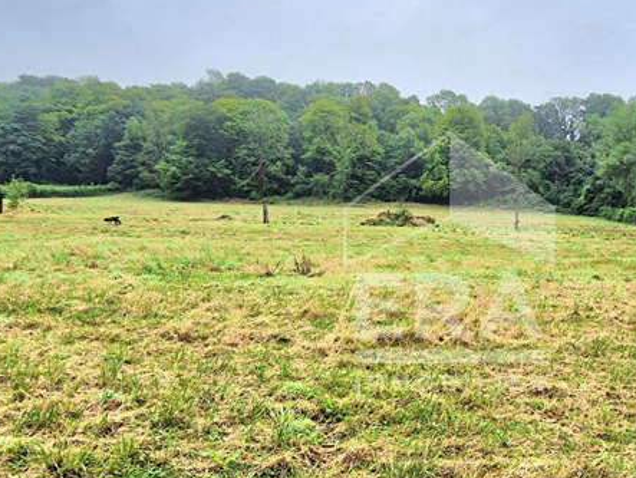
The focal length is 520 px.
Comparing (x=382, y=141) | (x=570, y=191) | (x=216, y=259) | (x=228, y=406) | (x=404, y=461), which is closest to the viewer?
(x=404, y=461)

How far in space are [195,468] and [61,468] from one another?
2.84 ft

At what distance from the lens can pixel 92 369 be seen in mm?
6001

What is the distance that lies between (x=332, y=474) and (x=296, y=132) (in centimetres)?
5379

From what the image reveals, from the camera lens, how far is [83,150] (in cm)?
7584

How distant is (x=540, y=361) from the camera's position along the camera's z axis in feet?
18.6

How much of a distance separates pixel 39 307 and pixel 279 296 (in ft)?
11.1

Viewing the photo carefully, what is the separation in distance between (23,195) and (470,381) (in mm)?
56814

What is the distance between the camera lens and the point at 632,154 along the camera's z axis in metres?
42.9

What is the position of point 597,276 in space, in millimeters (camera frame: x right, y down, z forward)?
(6906, 931, 11306)

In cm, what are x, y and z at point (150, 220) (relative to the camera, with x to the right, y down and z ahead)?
(-829, -84, 3147)

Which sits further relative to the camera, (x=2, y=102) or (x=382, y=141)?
(x=2, y=102)

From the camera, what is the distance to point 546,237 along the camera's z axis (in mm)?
20826

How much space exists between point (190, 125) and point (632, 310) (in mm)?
63434

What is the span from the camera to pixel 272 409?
4.75m

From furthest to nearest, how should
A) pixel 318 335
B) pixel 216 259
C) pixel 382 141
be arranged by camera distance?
pixel 382 141 → pixel 216 259 → pixel 318 335

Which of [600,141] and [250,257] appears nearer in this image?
[250,257]

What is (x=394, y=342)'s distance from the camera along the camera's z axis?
6.72 m

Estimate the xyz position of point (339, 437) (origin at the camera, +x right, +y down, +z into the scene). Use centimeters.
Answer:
(24, 162, 420)

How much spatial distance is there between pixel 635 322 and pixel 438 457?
5236 mm

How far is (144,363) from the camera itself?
6185mm

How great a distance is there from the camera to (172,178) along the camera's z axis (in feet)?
208

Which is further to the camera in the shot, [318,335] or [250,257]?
[250,257]
